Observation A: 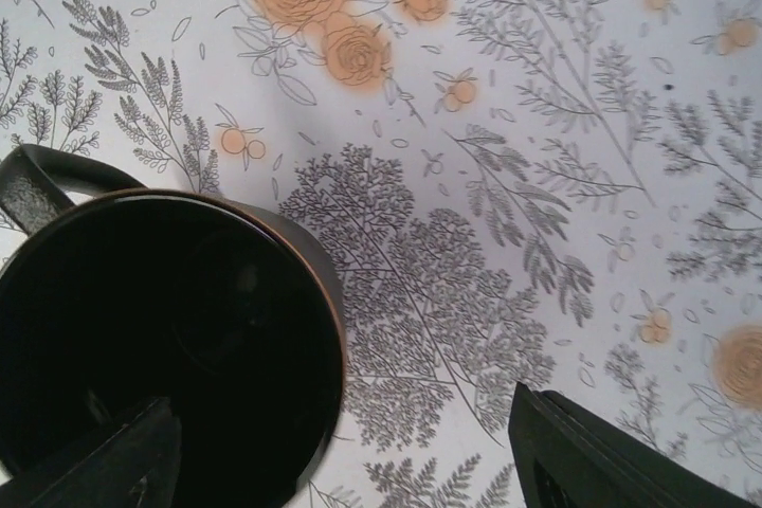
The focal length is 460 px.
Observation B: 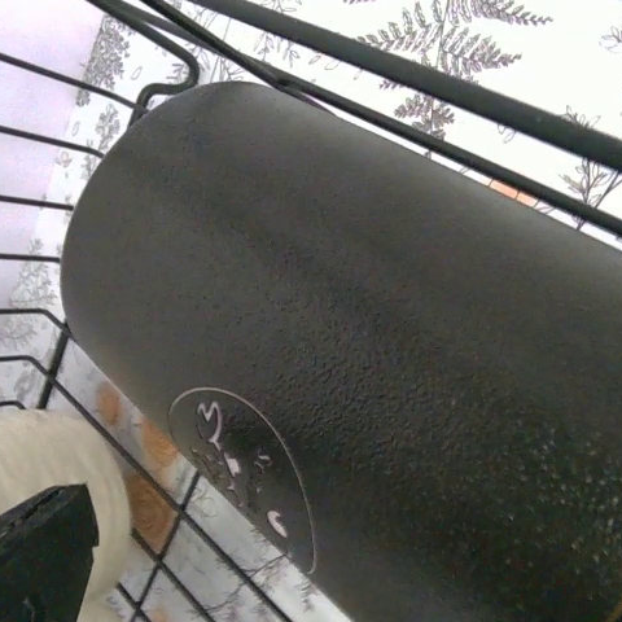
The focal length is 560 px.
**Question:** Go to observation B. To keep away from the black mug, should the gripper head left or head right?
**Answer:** left

